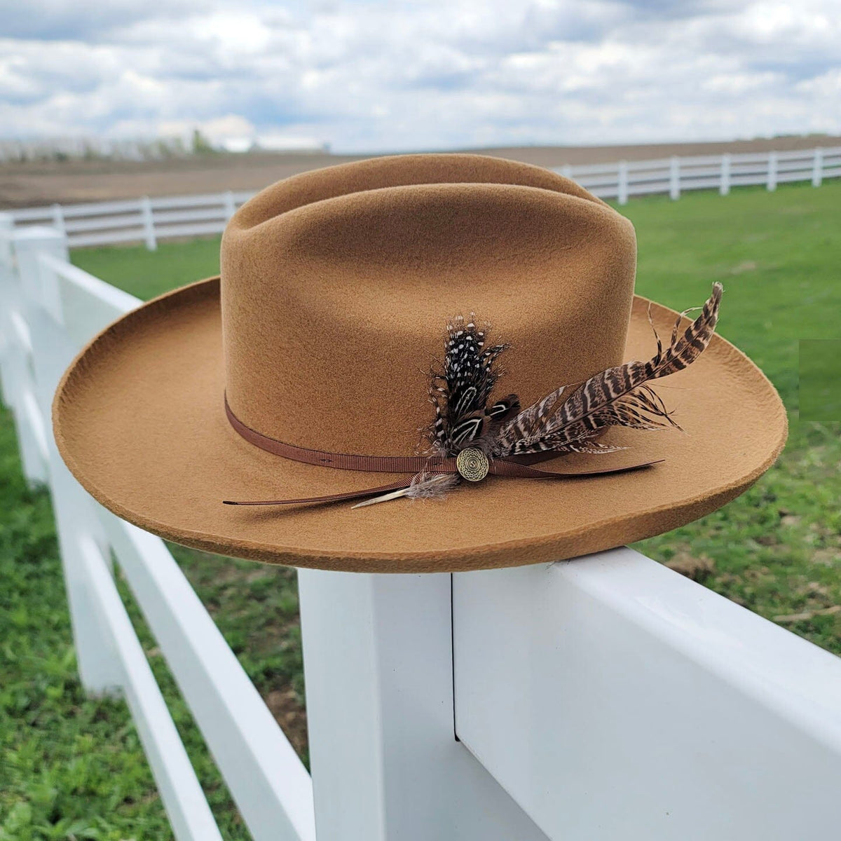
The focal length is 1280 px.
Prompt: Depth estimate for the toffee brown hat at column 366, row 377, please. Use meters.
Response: 0.601 m

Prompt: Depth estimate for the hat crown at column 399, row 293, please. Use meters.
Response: 0.614 m

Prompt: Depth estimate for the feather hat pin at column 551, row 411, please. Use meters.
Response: 0.588 m

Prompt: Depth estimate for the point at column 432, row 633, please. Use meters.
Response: 0.563 m

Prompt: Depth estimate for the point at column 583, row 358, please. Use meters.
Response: 0.605 m

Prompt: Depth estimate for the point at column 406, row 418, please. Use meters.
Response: 0.601 m

